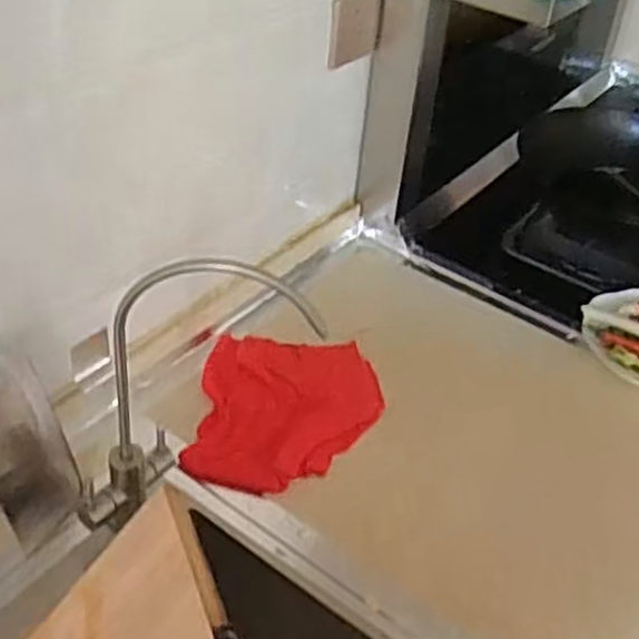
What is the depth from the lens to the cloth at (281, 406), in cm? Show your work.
Edge pixels: (203, 417), (381, 415)
Actual size parallel to the image plane ≈ 20.3 cm
Size in pixels = √((381 - 203)² + (417 - 415)²) = 178 px
Focal length ≈ 820 px
Depth = focal length · actual size / size in pixels = 820 · 20.3 / 178 = 93.5 cm
